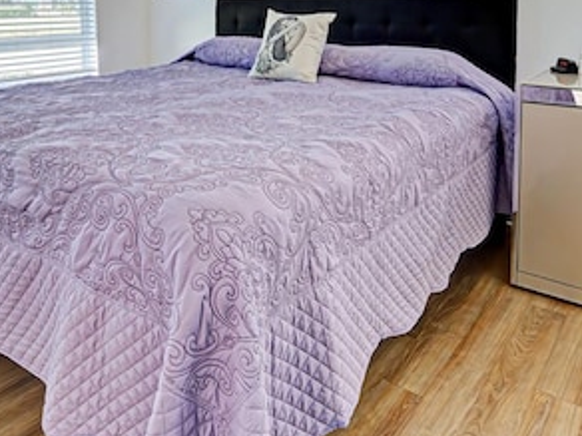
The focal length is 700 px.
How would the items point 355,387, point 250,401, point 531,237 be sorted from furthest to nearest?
point 531,237, point 355,387, point 250,401

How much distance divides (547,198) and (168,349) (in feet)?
5.59

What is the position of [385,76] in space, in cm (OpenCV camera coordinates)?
(38, -58, 288)

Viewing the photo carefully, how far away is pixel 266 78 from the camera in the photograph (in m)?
3.03

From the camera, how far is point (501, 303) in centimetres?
249

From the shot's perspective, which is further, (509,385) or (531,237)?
(531,237)

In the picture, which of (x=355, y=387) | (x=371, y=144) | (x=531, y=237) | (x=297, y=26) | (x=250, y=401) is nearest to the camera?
(x=250, y=401)

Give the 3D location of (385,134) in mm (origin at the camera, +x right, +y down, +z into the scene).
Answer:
(260, -232, 1957)

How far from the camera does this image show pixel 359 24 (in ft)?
11.3

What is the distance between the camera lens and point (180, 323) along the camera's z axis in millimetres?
1173

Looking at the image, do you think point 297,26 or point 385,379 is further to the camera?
point 297,26

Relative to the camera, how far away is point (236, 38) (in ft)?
11.8

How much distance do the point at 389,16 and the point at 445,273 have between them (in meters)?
1.59

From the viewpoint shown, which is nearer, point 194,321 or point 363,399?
point 194,321

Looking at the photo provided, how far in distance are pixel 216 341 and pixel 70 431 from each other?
0.43 m

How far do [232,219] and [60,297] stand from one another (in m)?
0.49

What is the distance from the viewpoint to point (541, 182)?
2.45 m

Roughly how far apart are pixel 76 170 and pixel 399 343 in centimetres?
115

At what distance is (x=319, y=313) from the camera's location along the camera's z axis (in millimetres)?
1420

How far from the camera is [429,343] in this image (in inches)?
86.3

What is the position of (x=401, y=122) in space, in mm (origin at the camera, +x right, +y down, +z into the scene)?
(325, -283, 2090)

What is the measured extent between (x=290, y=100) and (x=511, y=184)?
918 mm

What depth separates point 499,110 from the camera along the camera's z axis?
2687 mm
